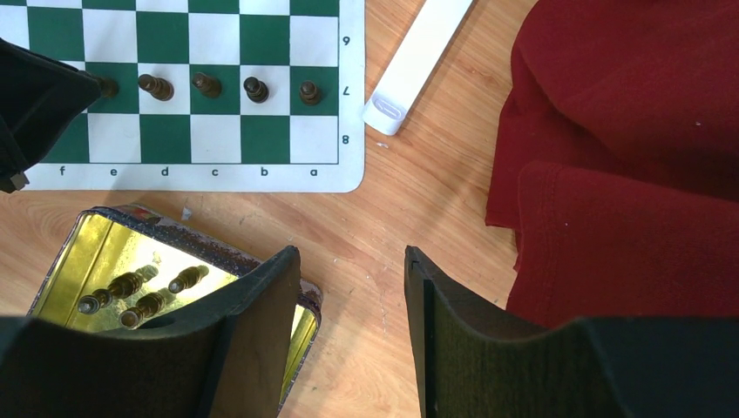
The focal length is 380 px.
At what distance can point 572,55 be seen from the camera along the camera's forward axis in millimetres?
235

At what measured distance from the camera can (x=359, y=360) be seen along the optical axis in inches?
12.05

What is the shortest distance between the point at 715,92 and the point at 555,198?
63mm

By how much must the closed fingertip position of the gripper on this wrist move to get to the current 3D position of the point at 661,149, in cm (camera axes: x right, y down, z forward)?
(13.6, -4.5, 1.5)

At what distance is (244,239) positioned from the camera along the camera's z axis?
291 mm

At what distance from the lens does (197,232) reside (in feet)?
0.93

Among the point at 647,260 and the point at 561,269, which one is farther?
the point at 561,269

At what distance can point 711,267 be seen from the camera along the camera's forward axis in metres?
0.11

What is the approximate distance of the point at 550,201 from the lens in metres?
0.17

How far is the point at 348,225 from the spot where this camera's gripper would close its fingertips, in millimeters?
147

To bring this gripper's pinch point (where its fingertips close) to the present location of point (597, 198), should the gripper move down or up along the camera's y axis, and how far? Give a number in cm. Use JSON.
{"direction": "up", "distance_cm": 2.3}

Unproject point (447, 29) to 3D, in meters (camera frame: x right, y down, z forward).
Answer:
(0.059, -0.129, 0.270)

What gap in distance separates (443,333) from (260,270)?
0.06 metres

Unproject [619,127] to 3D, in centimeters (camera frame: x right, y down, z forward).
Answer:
(12.2, -3.8, 17.9)

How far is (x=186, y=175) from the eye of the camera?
0.28 metres

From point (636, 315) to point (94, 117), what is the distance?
0.34 metres

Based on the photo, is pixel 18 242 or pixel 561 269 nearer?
pixel 561 269

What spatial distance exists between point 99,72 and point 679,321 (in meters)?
0.34

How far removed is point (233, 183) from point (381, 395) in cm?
21.0

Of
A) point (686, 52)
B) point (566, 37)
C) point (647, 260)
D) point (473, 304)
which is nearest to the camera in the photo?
point (473, 304)

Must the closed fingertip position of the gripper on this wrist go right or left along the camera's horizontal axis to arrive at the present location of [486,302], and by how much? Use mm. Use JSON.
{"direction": "right", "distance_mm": 35}

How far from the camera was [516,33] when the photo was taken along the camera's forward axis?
294mm

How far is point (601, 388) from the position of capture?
0.03 metres

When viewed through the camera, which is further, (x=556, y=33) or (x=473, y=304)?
(x=556, y=33)

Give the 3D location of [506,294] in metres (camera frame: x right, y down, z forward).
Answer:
(0.117, 0.073, 0.311)

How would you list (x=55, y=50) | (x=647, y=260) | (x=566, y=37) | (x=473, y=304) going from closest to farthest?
(x=473, y=304) → (x=647, y=260) → (x=566, y=37) → (x=55, y=50)

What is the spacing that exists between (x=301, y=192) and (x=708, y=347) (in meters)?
0.27
